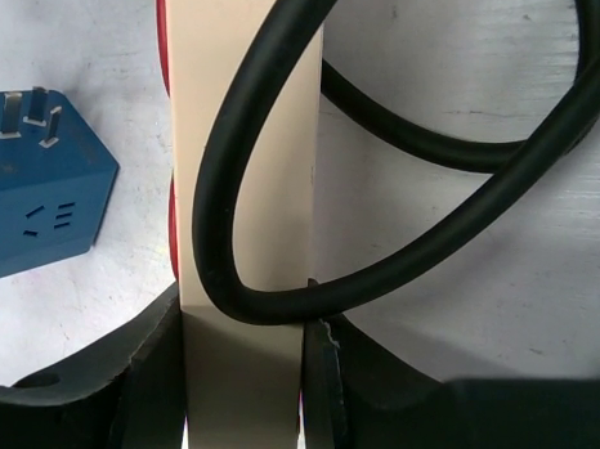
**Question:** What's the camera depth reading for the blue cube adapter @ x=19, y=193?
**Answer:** 0.193 metres

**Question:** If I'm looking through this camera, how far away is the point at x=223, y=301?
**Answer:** 0.103 metres

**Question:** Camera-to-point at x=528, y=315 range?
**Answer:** 0.125 metres

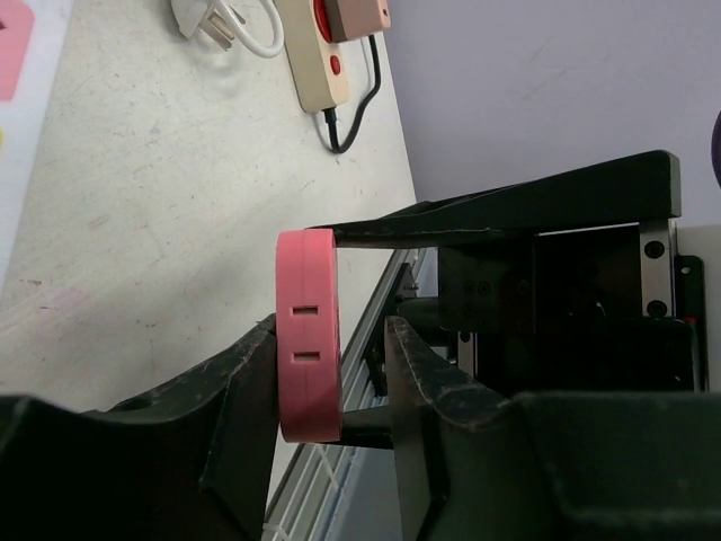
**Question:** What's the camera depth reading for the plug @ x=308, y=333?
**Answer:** 0.126 metres

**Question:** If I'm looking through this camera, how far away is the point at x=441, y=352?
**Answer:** 0.525 metres

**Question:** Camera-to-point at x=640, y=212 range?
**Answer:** 0.134 metres

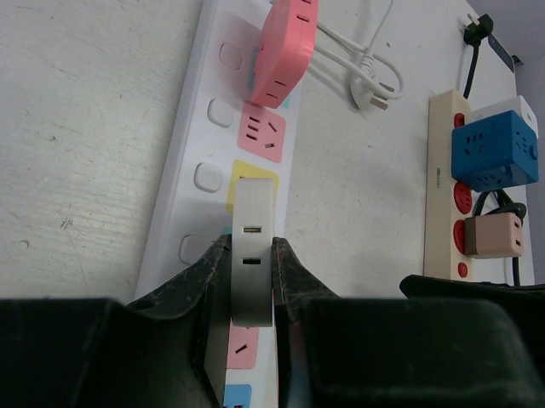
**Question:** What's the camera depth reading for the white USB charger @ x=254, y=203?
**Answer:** 0.139 metres

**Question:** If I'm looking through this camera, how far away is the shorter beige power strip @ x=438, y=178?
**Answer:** 0.371 metres

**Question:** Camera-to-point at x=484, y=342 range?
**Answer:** 0.032 metres

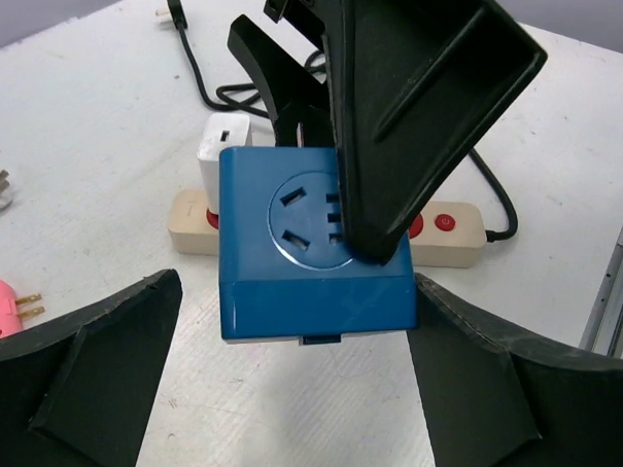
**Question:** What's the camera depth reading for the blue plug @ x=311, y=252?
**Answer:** 0.123 metres

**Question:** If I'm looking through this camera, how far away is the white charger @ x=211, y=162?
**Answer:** 0.270 metres

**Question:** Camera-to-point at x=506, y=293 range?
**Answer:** 0.316 metres

